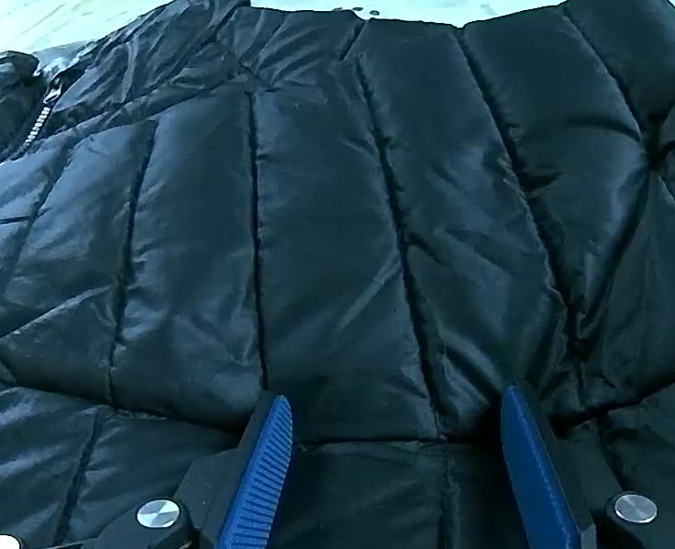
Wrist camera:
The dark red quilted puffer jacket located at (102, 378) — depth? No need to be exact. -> I can't find the dark red quilted puffer jacket in this picture.
